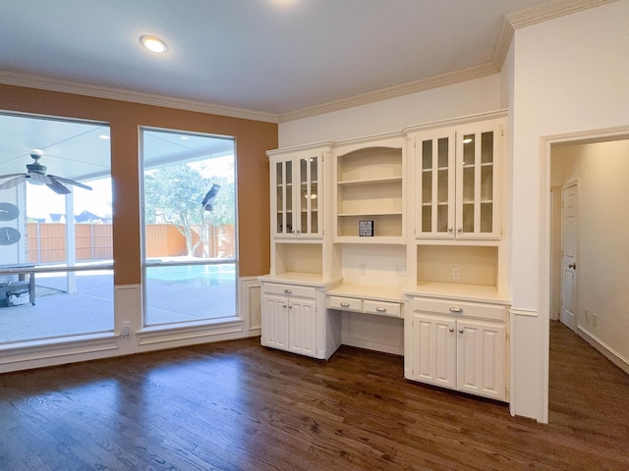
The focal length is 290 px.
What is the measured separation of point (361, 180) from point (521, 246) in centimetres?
167

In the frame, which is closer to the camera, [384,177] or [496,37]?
[496,37]

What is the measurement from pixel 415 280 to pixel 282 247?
1756 mm

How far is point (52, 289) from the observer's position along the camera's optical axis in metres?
3.22

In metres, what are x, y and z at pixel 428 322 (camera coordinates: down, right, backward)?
(0.77, 1.02, -2.54)

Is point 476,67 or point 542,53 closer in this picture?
point 542,53

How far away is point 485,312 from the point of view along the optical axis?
2.31 meters

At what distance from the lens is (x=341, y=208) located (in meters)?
3.44

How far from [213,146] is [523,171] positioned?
134 inches

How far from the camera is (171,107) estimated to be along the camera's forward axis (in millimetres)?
3465

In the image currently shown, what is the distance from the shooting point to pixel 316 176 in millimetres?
3289

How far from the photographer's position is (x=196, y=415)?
2.23 meters

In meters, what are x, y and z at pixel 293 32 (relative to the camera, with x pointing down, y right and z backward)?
(-1.62, -0.17, -2.28)

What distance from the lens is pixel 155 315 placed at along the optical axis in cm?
354

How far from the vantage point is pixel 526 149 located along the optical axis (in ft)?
6.91

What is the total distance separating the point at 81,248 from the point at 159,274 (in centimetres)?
87

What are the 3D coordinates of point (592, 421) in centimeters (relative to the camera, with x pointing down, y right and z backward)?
(137, 204, -210)

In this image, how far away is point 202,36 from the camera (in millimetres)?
2312

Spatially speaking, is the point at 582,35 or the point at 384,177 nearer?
the point at 582,35

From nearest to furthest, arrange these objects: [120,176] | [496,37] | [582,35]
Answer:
[582,35] < [496,37] < [120,176]

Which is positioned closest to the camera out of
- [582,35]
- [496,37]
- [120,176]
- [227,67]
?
[582,35]

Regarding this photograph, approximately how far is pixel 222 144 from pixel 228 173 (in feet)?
1.25

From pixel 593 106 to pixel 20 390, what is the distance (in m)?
5.16
